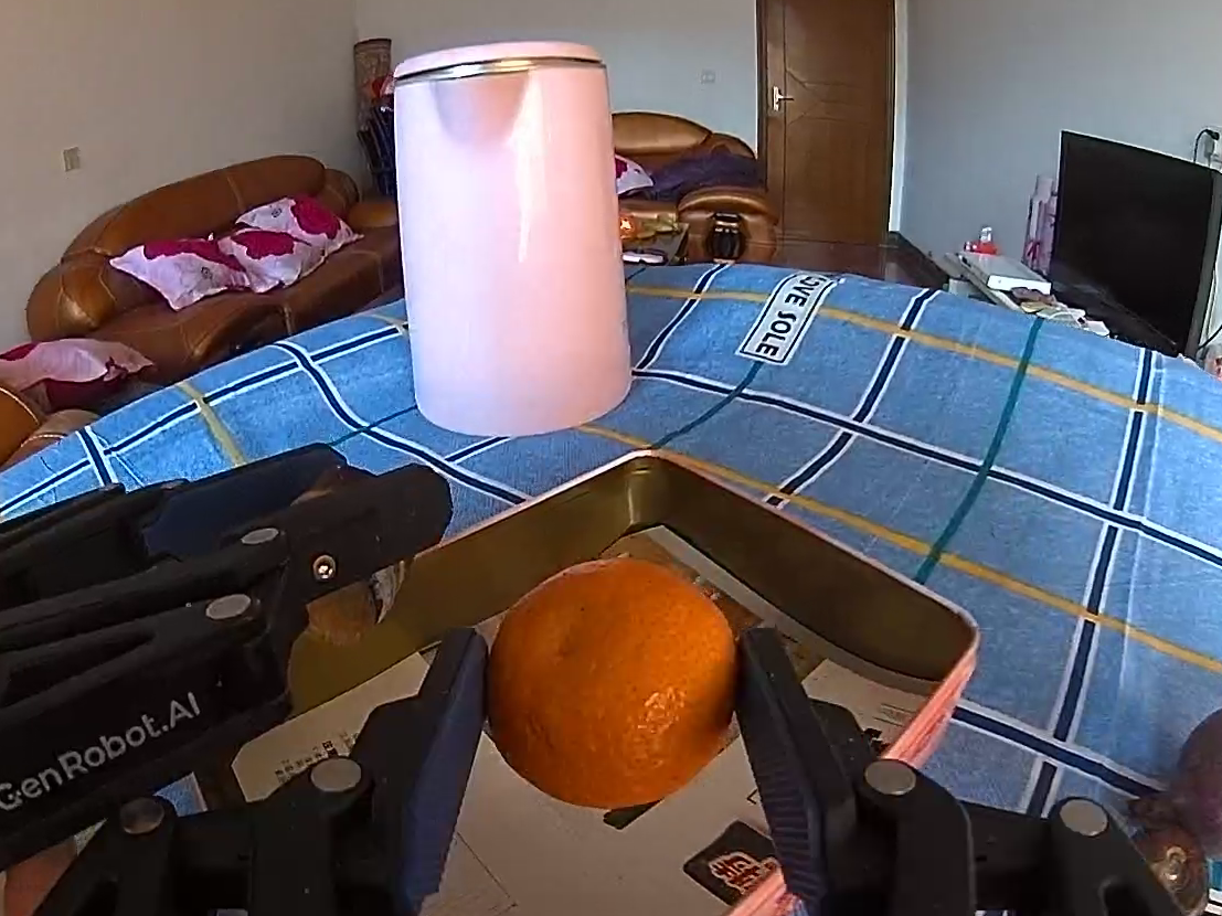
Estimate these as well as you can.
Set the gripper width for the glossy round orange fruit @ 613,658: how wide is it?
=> Something like 41 mm.
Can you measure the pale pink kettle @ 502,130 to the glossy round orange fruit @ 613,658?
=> Just about 283 mm.
